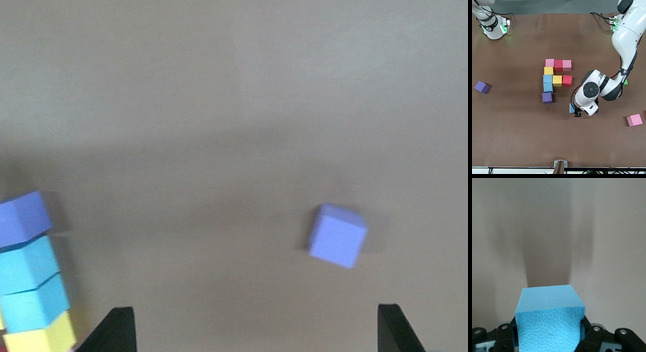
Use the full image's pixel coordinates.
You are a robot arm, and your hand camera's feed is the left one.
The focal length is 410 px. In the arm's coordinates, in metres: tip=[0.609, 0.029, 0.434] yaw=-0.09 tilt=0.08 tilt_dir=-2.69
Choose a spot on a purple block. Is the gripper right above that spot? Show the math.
Purple block: pixel (338, 235)
Going straight down, the gripper lands at: (295, 156)
Error right in the image ≈ 0.059 m
Error up in the image ≈ -0.100 m
Image right, in the arm's axes = (cos(yaw), sin(yaw)) = (cos(-0.09), sin(-0.09)) = (0.996, -0.090)
Image up, in the arm's axes = (-sin(yaw), cos(yaw)) = (0.090, 0.996)
Move = error right · image right + error up · image up = 0.059 · (0.996, -0.090) + (-0.100) · (0.090, 0.996) = (0.050, -0.105) m
Target = tip + move = (0.609, 0.029) + (0.050, -0.105) = (0.659, -0.076) m
Length of the move = √(0.050² + (-0.105)²) = 0.116 m
Lined up (within 0.02 m)? 0.116 ≥ 0.02, so no
